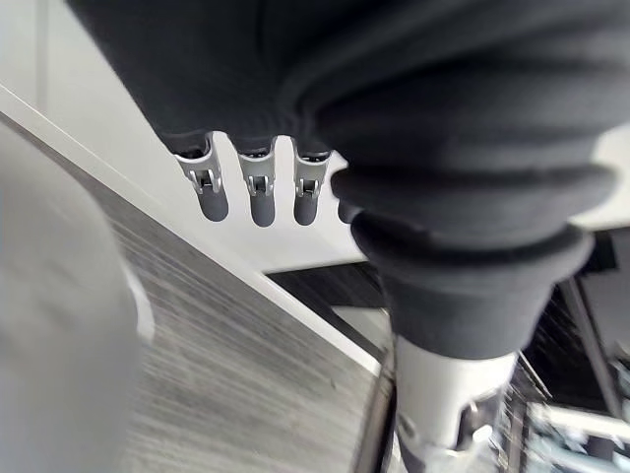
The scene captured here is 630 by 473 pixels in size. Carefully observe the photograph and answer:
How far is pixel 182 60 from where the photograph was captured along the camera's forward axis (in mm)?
59

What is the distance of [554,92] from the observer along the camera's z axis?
0.131 ft

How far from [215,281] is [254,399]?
10.12 inches

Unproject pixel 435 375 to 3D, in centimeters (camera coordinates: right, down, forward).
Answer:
(2.5, 2.9, 6.7)

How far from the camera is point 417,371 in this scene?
7.1 cm

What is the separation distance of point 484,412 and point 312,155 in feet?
0.390

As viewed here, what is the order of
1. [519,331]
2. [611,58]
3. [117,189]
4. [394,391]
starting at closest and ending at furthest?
[611,58] → [519,331] → [394,391] → [117,189]

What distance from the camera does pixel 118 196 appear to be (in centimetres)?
54.2

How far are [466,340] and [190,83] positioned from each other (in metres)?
0.079

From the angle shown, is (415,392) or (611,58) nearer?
(611,58)

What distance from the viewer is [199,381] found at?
55.6 centimetres

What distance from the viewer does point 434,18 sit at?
0.120ft

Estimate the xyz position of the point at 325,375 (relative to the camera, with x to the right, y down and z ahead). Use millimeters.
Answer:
(6, 320, 732)

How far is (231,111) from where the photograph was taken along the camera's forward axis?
70mm

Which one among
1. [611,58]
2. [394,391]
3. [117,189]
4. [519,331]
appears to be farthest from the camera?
[117,189]

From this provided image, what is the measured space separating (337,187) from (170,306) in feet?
1.867

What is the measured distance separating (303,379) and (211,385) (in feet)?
0.705

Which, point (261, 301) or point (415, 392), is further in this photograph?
point (261, 301)

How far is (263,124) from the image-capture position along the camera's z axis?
73 millimetres

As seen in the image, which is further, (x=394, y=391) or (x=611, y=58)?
(x=394, y=391)

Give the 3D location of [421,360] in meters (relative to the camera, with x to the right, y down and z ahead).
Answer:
(0.023, 0.026, 0.068)

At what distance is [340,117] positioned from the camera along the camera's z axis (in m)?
0.059

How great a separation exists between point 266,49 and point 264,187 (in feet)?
0.445
